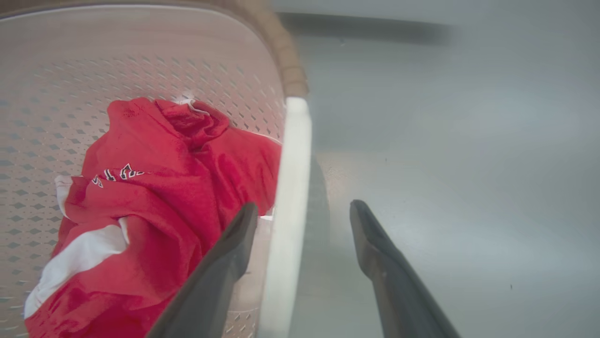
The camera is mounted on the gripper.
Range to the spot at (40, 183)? That's 20.1 centimeters.
